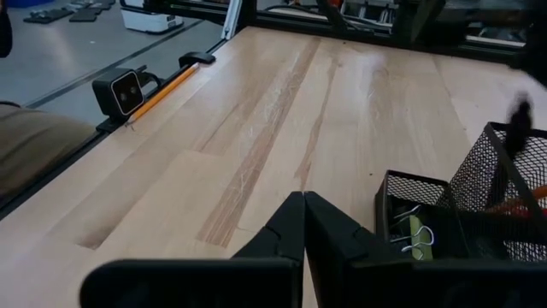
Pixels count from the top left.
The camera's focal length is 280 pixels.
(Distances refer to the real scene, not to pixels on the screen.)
pixel <157, 245> to pixel <469, 16> straight line - 25.3 cm
distance camera to pixel <143, 244> - 21.8 cm
depth margin pixel <308, 14> over pixel <469, 16> - 53.8 cm
further back: pixel <51, 72> or pixel <157, 245> - pixel <51, 72>
depth of pixel <77, 238> - 21.8 cm
pixel <51, 72> to pixel <77, 238> dist - 254.2 cm
